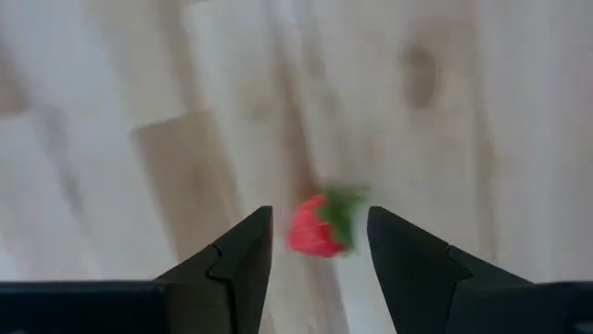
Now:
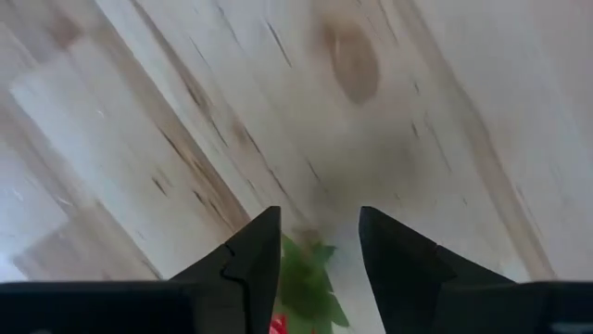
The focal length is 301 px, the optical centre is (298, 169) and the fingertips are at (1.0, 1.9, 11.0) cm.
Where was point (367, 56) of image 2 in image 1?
[433, 80]
